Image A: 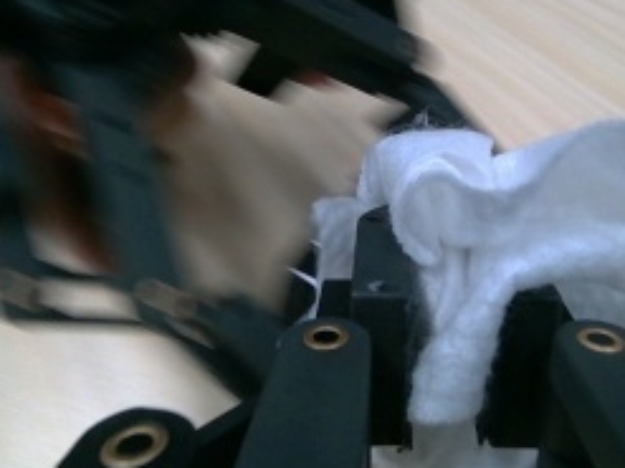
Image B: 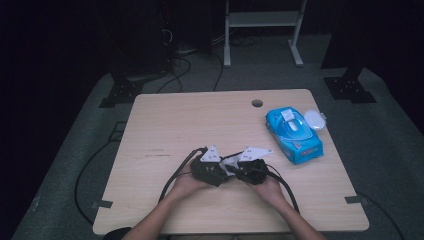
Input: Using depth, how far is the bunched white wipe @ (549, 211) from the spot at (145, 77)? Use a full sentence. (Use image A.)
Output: The real-world distance between the bunched white wipe @ (549, 211) and the spot at (145, 77) is approximately 8.3 centimetres.
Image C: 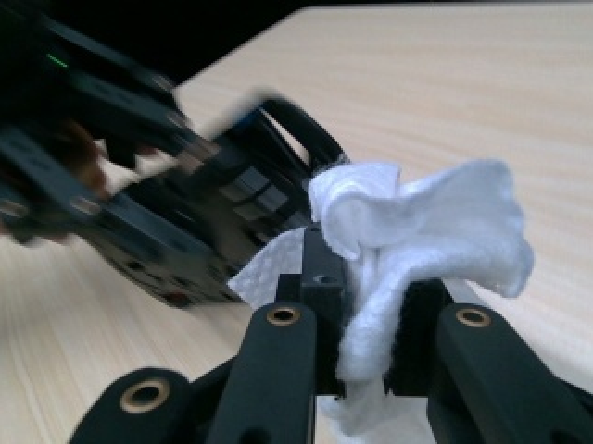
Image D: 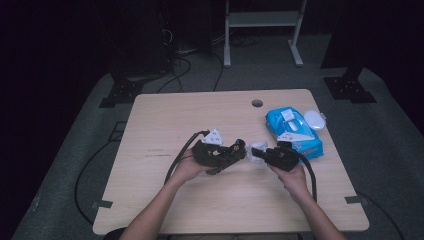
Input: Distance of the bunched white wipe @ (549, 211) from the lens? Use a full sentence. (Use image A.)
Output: The camera sees the bunched white wipe @ (549, 211) at a depth of 8.0 centimetres.
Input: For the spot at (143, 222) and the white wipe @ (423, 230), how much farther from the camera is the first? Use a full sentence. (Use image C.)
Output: The front-to-back separation from the white wipe @ (423, 230) back to the spot at (143, 222) is 6.1 centimetres.
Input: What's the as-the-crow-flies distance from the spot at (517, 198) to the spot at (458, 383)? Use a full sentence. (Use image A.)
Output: Going straight from the spot at (517, 198) to the spot at (458, 383) covers 2.8 centimetres.
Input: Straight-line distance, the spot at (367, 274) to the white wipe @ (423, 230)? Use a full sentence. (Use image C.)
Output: From the spot at (367, 274) to the white wipe @ (423, 230) it is 1.6 centimetres.
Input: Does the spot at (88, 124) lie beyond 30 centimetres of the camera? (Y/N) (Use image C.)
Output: N
